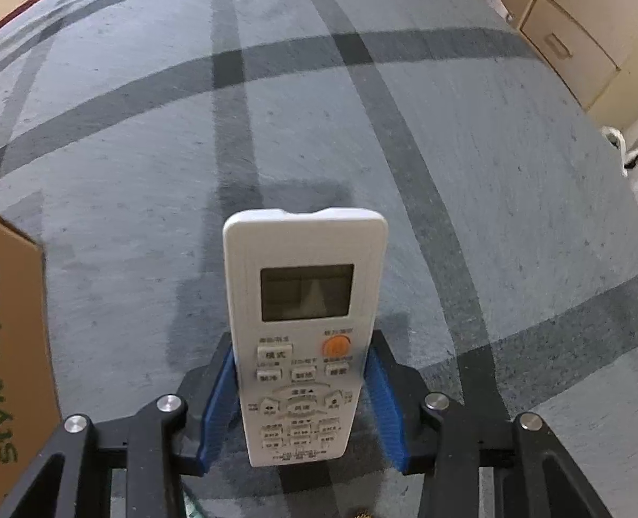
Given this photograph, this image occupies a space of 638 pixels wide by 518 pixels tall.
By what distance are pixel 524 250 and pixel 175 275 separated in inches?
9.14

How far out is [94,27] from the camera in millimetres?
292

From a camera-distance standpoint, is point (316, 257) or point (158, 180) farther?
point (158, 180)

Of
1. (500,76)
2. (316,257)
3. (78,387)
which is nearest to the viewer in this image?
(316,257)

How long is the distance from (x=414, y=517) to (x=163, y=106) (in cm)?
35.5

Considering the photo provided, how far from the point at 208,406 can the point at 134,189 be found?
0.633ft

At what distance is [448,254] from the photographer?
7.70 inches

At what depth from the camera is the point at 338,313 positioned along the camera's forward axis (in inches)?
4.00

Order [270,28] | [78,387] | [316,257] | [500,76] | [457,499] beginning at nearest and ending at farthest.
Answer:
1. [457,499]
2. [316,257]
3. [78,387]
4. [500,76]
5. [270,28]

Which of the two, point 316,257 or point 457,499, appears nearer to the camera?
point 457,499

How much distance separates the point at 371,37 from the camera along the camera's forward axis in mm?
266

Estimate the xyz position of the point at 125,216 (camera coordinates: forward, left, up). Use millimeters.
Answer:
(204, 137, 30)

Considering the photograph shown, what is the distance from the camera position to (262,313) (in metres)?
0.098

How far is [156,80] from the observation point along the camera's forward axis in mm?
248

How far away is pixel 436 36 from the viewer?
268 millimetres

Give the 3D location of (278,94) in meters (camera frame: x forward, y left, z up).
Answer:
(0.239, 0.031, 0.132)

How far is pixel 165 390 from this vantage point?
0.169 meters

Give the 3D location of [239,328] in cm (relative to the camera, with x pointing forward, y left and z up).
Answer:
(9.9, 2.4, -2.2)

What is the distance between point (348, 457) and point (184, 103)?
285 millimetres

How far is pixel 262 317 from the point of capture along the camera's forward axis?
0.098 m

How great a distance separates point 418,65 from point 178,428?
313 mm

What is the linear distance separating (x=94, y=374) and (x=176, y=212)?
125 mm

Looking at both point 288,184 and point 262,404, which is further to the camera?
point 288,184
